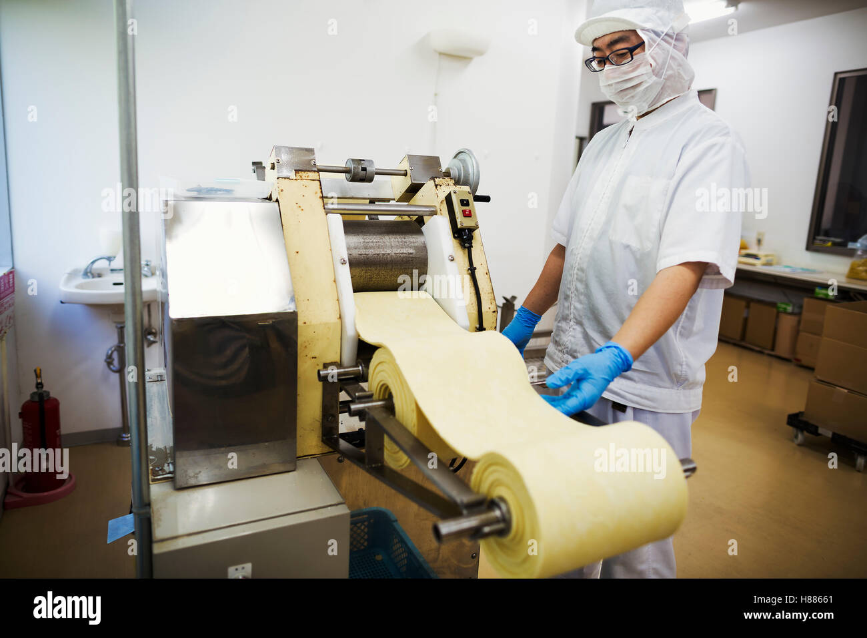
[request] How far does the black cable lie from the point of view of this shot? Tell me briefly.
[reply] That's 5.6 feet.
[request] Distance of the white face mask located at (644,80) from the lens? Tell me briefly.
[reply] Roughly 5.4 feet from the viewpoint.
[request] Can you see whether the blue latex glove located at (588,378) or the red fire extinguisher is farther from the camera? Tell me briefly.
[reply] It would be the red fire extinguisher.
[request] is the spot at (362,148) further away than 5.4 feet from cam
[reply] yes
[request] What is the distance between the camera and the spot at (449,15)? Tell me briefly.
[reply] About 11.4 feet.
